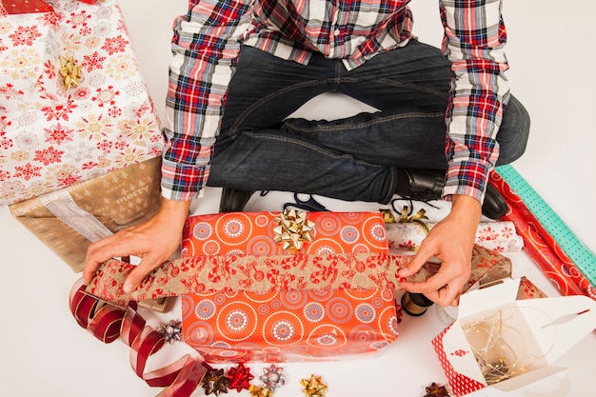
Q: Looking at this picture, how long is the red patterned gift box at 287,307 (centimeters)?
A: That's around 35 cm.
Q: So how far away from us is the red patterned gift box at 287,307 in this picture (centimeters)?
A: About 104 cm.
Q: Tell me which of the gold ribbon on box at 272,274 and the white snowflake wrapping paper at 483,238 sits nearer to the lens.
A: the gold ribbon on box
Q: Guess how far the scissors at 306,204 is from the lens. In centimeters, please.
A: The scissors at 306,204 sits about 135 cm away.
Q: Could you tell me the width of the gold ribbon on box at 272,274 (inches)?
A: Around 2 in across.
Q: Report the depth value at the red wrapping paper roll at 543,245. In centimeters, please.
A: Somewhere near 131 cm.
